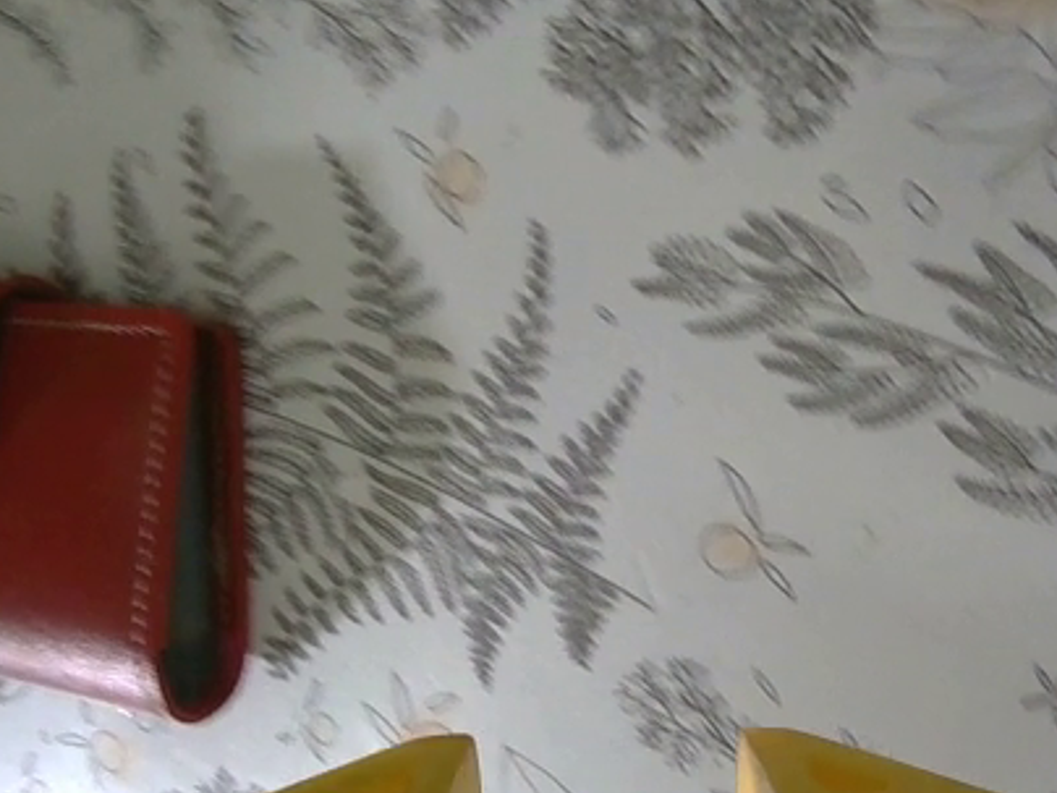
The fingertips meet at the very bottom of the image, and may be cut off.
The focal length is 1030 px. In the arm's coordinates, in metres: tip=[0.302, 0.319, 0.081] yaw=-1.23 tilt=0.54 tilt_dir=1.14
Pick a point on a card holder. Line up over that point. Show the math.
Card holder: at (1, 501)
Where the gripper would land: (775, 595)
Offset right in the picture ≈ -0.134 m
Offset up in the picture ≈ 0.010 m
Picture right, in the arm's axes = (cos(yaw), sin(yaw)) = (cos(-1.23), sin(-1.23)) = (0.334, -0.942)
Picture up, in the arm's axes = (-sin(yaw), cos(yaw)) = (0.942, 0.334)
Move = offset right · picture right + offset up · picture up = -0.134 · (0.334, -0.942) + 0.010 · (0.942, 0.334) = (-0.035, 0.130) m
Goal = tip + move = (0.302, 0.319) + (-0.035, 0.130) = (0.267, 0.449) m
Distance to move = √((-0.035)² + 0.130²) = 0.135 m
Lined up to begin with (within 0.02 m)? 0.135 ≥ 0.02, so no
